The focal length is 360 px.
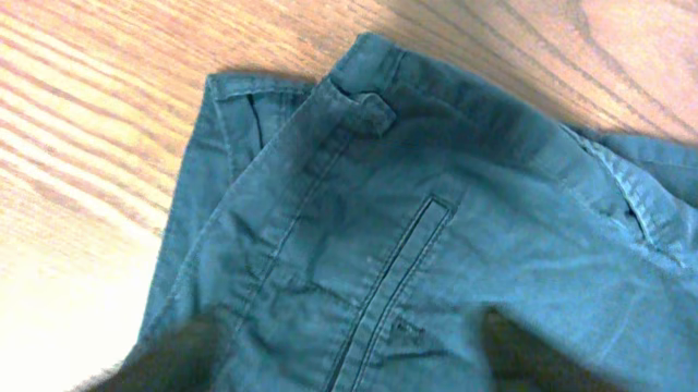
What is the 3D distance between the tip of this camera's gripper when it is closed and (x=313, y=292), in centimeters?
10.2

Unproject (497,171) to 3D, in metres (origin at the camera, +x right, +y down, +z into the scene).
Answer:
(0.086, -0.015, 0.208)

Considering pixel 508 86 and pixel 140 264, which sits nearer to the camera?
pixel 140 264

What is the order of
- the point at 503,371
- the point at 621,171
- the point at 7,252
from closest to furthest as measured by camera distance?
the point at 503,371, the point at 7,252, the point at 621,171

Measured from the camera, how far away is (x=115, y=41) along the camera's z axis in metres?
0.20

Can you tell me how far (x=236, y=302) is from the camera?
0.627 feet

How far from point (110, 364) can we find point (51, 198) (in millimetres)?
96

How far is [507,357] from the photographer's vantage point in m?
0.07

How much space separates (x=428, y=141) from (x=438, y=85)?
3.3 cm

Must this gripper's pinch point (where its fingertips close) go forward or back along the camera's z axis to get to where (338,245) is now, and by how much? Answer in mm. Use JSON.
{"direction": "forward", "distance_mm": 101}

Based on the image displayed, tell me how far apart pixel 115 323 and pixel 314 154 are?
0.14 m

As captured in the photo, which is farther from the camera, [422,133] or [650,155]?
[650,155]

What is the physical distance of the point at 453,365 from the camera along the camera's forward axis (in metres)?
0.20

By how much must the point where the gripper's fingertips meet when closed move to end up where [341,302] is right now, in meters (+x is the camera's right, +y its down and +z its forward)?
(-0.005, 0.024, 0.099)

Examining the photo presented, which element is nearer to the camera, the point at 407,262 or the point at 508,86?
the point at 407,262

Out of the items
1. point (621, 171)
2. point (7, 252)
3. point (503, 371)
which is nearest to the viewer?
point (503, 371)

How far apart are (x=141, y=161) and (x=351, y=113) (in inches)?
4.74

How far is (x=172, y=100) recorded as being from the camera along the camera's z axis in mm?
198

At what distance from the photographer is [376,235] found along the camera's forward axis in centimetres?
19.8

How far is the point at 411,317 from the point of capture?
20.0cm

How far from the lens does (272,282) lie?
192 mm

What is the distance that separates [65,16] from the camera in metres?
0.19

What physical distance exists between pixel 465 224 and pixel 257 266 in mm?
119

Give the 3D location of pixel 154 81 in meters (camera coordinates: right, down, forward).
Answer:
(-0.111, -0.065, 0.197)

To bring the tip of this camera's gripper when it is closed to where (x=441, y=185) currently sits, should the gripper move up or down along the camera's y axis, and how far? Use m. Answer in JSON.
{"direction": "up", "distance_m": 0.040}

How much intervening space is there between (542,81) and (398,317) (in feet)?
0.56

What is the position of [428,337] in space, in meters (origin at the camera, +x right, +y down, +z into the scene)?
(0.043, 0.080, 0.201)
